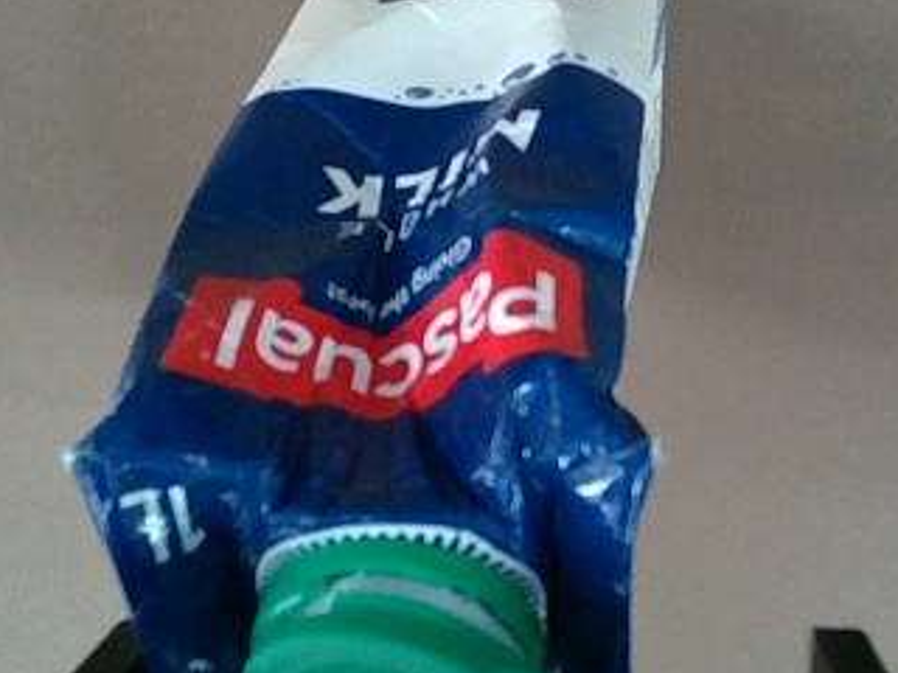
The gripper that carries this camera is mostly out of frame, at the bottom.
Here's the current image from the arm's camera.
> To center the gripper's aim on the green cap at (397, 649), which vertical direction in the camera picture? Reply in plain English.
For the fingers to point right at the green cap at (397, 649), the wrist-cam view says move up.
